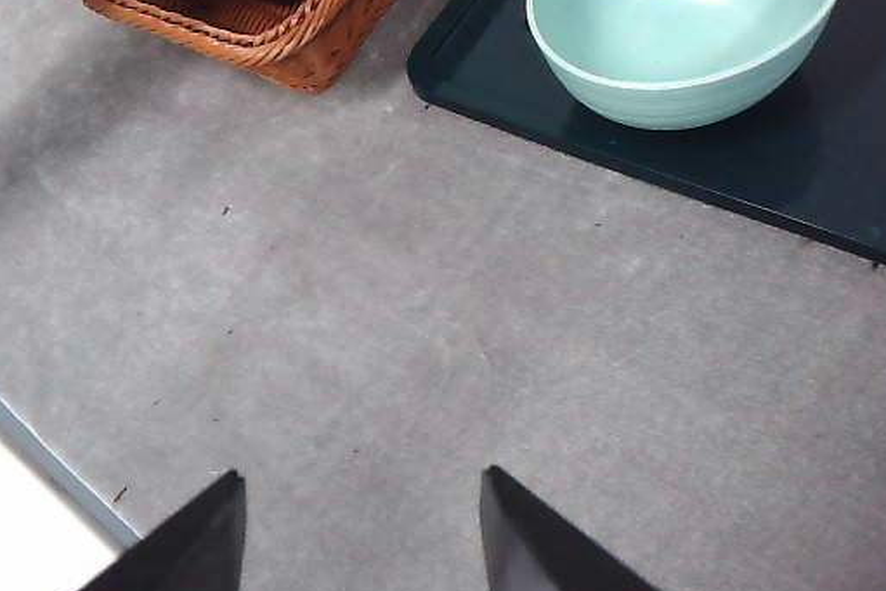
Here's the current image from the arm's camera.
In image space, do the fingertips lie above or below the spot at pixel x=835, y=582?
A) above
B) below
A) above
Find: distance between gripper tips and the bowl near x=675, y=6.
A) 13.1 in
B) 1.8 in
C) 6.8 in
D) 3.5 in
A) 13.1 in
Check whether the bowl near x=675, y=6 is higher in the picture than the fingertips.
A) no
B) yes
B) yes
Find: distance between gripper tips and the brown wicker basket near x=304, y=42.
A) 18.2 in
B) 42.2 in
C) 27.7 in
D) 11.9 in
D) 11.9 in
